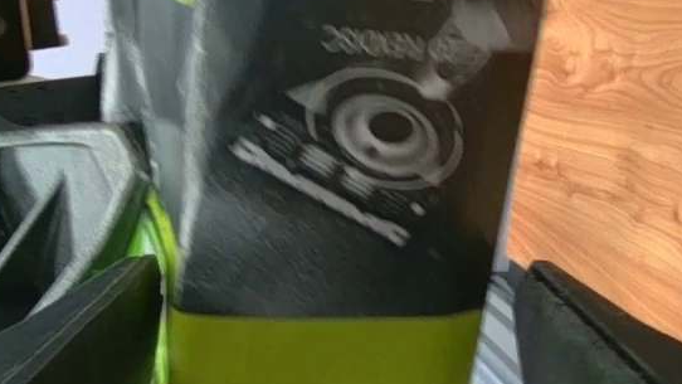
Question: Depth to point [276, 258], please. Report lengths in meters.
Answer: About 0.118 meters.

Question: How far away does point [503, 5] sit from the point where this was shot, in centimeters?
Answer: About 11.5 centimeters.

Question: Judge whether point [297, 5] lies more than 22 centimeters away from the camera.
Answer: No.

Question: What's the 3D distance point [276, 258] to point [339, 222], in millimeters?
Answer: About 11 millimeters.

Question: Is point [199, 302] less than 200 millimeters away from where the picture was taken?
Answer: Yes.

